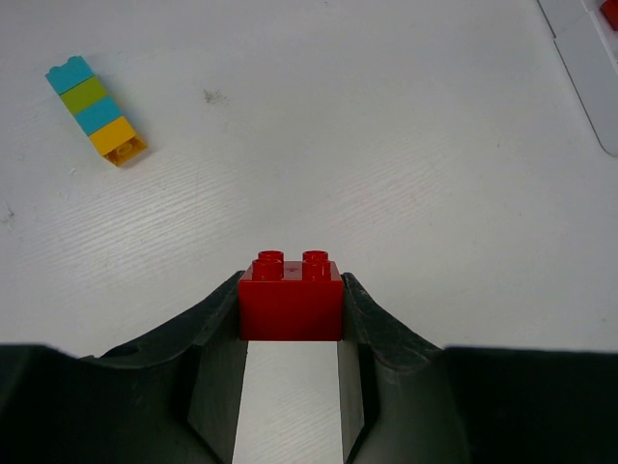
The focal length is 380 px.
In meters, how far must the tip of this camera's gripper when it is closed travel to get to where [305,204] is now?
0.189

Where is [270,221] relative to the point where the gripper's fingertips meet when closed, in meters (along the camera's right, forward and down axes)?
(-0.024, 0.179, -0.031)

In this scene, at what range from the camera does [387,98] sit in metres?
0.349

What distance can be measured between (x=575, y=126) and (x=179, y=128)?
0.378 m

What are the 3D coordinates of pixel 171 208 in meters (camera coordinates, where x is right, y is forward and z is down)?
(-0.113, 0.320, -0.025)

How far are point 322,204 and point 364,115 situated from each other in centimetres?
9.2

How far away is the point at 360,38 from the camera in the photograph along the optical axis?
350mm

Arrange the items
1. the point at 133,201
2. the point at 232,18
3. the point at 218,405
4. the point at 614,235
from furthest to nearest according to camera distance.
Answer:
the point at 614,235, the point at 232,18, the point at 133,201, the point at 218,405

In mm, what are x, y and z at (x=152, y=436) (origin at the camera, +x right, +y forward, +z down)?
(-25, 61, 32)

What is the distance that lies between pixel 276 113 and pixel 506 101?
0.223m

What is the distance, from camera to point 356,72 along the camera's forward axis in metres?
0.347

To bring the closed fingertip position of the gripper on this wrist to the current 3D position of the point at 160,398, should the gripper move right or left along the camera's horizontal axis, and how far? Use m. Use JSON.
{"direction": "left", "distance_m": 0.017}

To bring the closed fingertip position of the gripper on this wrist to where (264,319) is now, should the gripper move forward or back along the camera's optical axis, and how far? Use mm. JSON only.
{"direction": "back", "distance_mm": 37}

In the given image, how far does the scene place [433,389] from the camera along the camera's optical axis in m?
0.042

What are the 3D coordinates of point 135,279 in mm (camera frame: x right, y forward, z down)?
(-141, 312, 35)

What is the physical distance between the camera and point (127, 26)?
0.327m

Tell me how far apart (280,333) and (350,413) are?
3.2 centimetres

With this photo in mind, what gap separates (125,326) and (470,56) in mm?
399

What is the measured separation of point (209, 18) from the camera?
33.6 centimetres

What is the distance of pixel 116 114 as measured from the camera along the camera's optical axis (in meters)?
0.290

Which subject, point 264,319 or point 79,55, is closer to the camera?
point 264,319

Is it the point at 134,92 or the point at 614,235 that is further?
the point at 614,235

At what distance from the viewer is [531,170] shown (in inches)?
14.15

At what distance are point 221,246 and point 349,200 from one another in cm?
11.9

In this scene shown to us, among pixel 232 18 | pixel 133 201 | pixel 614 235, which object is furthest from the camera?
pixel 614 235

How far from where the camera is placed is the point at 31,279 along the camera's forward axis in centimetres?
30.3

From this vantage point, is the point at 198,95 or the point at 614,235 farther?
the point at 614,235
